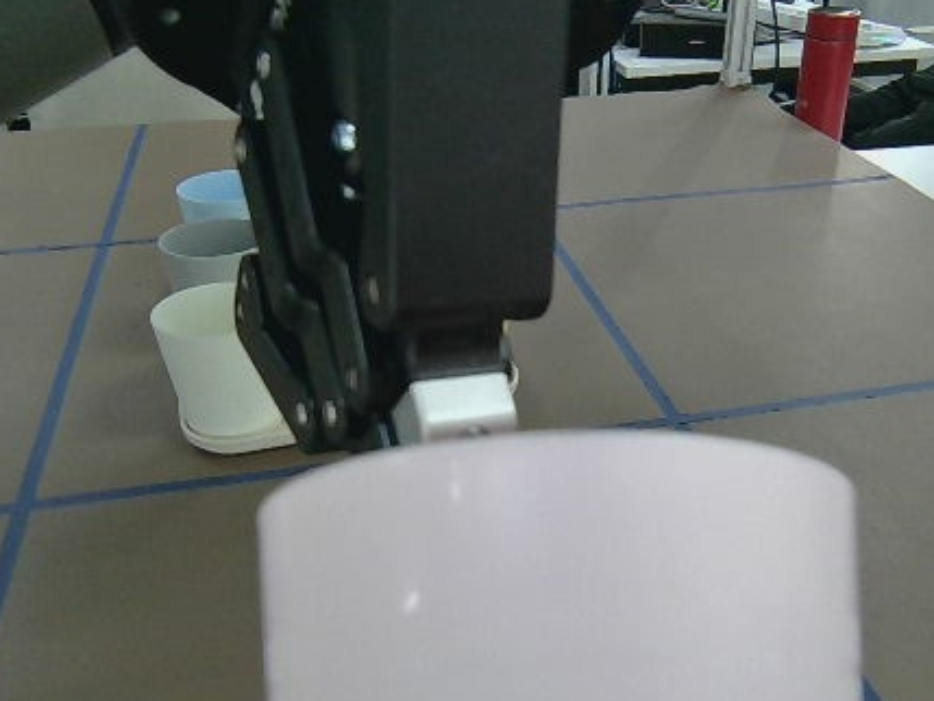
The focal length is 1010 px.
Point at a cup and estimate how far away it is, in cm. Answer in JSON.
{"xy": [562, 656], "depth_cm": 12.0}
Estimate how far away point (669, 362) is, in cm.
72.6
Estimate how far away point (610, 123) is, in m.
1.242
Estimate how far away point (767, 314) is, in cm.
79.2
